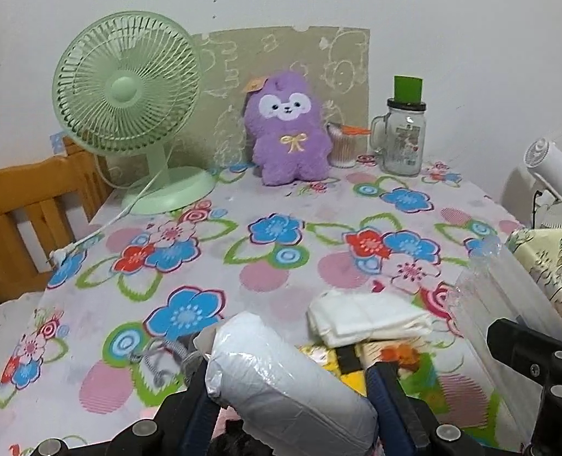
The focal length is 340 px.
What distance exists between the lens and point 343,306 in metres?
0.255

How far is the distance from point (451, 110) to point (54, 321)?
2.752 ft

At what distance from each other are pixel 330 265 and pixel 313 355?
14.7 centimetres

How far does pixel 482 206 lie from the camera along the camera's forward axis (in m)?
0.487

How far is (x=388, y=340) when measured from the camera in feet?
0.780

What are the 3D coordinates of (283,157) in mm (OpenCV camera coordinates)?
(4, -119, 556)

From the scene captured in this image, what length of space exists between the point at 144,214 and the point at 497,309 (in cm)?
51.5

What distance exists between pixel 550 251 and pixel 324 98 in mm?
527

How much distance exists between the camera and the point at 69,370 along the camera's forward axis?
0.252 metres

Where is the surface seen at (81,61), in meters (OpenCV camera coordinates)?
(-0.267, -0.236, 0.356)

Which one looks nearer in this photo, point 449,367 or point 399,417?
point 399,417

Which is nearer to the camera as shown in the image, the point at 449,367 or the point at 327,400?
the point at 327,400

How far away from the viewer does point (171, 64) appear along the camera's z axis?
1.298 ft

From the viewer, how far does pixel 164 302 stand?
0.331m

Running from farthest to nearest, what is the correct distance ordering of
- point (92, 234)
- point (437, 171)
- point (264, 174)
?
point (437, 171)
point (264, 174)
point (92, 234)

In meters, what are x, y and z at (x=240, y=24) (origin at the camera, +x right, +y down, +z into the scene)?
(-0.079, -0.396, 0.559)

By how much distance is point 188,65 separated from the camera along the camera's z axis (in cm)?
41.5

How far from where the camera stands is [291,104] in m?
0.566

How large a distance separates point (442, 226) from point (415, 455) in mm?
423

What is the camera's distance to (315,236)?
1.381 ft

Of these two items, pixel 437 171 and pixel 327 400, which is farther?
pixel 437 171

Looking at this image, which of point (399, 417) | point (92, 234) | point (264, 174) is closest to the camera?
point (399, 417)

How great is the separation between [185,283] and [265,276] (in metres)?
0.089
